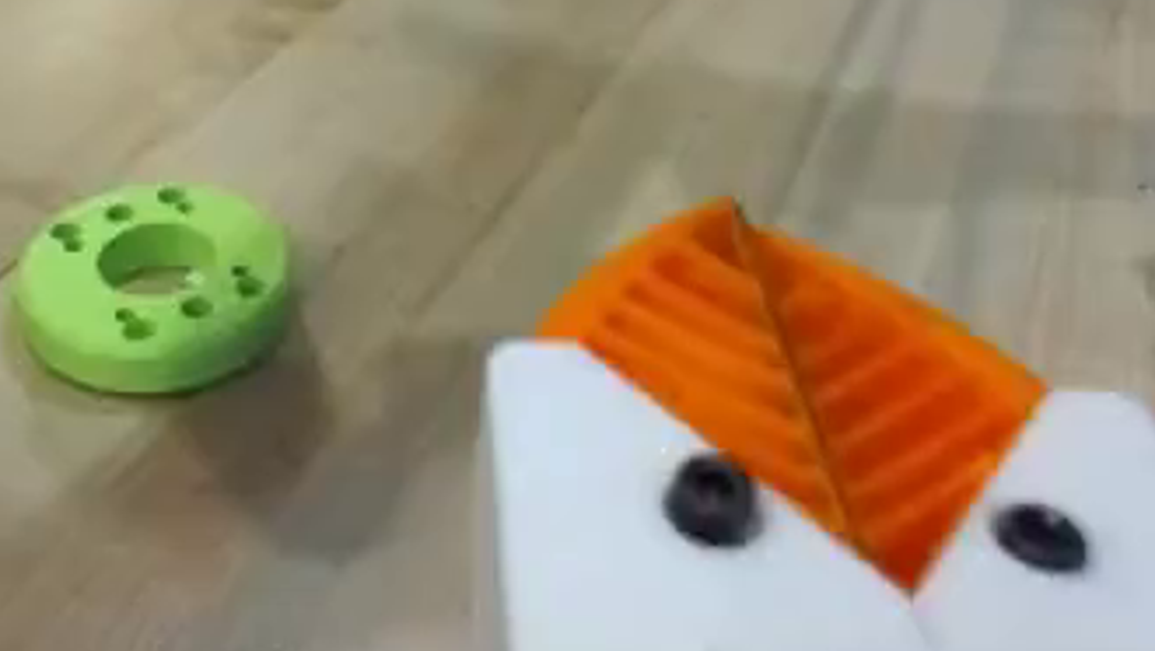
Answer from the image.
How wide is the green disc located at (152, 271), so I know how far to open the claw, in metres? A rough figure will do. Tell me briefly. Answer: The width across the green disc located at (152, 271) works out to 0.08 m.
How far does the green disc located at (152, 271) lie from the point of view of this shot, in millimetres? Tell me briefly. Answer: The green disc located at (152, 271) has a depth from the camera of 432 mm.
